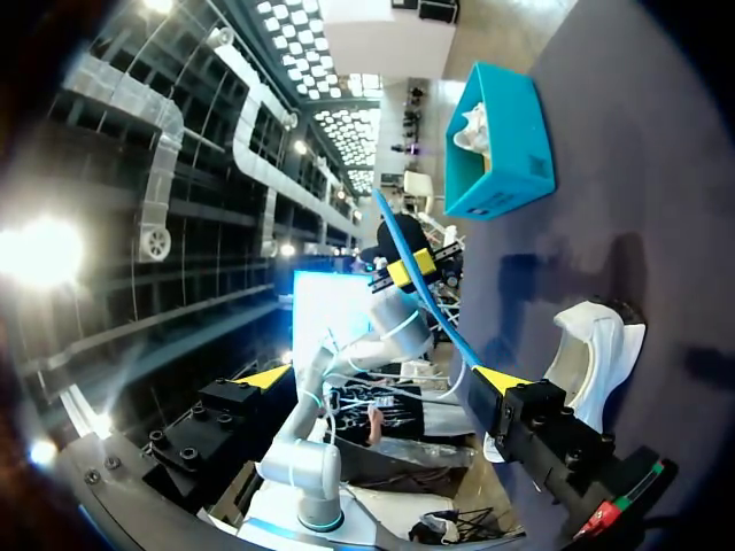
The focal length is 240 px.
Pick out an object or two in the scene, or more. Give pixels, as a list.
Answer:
- insole [401,243]

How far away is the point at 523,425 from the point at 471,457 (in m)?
2.779

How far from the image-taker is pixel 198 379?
355.9cm

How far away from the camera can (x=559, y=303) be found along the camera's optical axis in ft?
1.112

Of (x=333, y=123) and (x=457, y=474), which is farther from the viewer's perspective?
(x=333, y=123)

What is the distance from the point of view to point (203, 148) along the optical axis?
3175 millimetres

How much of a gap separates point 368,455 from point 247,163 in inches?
233.75

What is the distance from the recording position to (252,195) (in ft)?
17.217

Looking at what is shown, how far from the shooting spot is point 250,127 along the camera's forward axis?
4.093 metres

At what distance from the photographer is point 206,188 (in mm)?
3632

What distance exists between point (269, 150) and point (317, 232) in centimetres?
324.0

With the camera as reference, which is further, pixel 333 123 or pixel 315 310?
pixel 333 123

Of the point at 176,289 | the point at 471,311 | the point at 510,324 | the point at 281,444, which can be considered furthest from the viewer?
the point at 176,289

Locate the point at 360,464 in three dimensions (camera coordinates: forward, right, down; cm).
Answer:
(221.6, -27.5, 211.5)

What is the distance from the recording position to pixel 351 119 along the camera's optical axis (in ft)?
20.988

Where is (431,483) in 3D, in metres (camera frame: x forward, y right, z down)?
(2.149, 0.581, 2.466)

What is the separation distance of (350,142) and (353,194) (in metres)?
1.815

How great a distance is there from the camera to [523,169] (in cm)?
33.8
